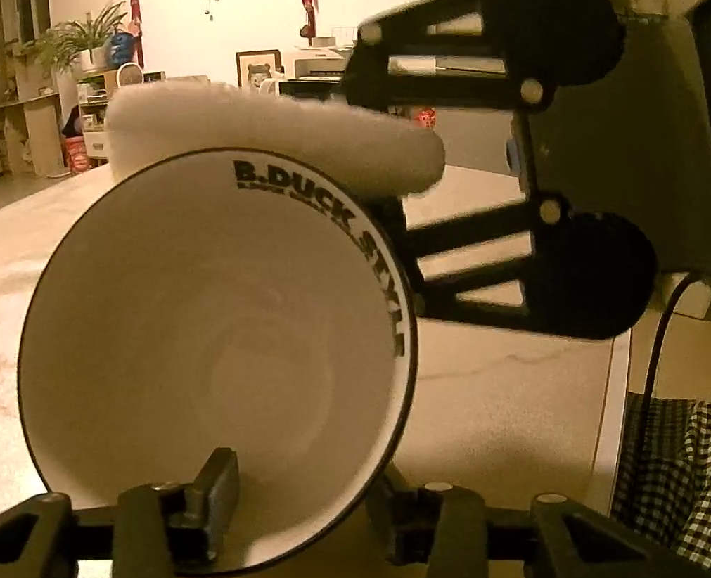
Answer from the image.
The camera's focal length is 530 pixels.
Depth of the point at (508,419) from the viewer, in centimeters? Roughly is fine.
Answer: 31 centimeters
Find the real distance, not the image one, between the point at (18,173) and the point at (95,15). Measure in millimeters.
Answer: 1611 millimeters
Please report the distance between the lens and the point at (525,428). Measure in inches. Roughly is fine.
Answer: 12 inches
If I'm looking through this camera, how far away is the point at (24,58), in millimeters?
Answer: 3594 millimeters
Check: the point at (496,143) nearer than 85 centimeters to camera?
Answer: nope
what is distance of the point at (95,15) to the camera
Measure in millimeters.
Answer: 3235 millimeters
